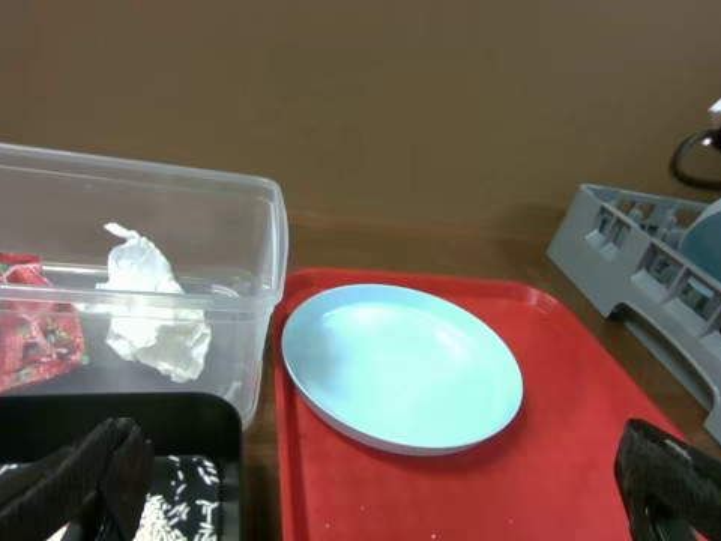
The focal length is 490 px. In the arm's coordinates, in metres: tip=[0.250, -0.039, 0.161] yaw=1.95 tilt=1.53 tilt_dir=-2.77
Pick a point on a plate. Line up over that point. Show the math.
Plate: pixel (404, 370)
Spot straight below the gripper: below the picture
Offset right in the picture: about 0.054 m
Offset up in the picture: about 0.232 m
Picture right, in the arm's axes = (cos(yaw), sin(yaw)) = (cos(1.95), sin(1.95)) = (-0.370, 0.929)
Picture up, in the arm's axes = (-sin(yaw), cos(yaw)) = (-0.929, -0.370)
Move = offset right * picture right + offset up * picture up = 0.054 * (-0.370, 0.929) + 0.232 * (-0.929, -0.370) = (-0.236, -0.036) m
New position = tip + move = (0.250, -0.039) + (-0.236, -0.036) = (0.014, -0.075) m
Distance to move = sqrt((-0.236)^2 + (-0.036)^2) = 0.239 m
Already lined up (within 0.02 m)? 0.239 >= 0.02, so no
